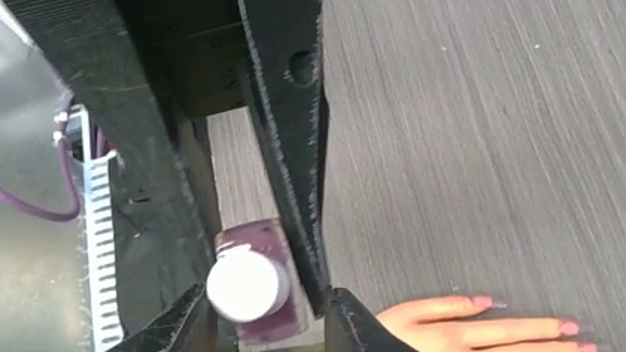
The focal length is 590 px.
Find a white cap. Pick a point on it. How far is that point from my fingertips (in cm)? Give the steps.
Where the fingertips would meet: pixel (266, 298), depth ~ 14.9 cm
White cap: pixel (248, 287), depth ~ 12.9 cm
Forward = object depth - fingertip depth = 12.9 - 14.9 = -2.0 cm
Right of the fingertips ~ -0.4 cm
Down from the fingertips ~ -0.5 cm
Straight-line distance = sqrt(forward**2 + right**2 + down**2) = sqrt((-2.0)**2 + (-0.4)**2 + (-0.5)**2) = 2.1 cm
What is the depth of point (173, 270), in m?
0.50
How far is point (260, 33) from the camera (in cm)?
13.8
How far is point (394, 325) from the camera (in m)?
0.41
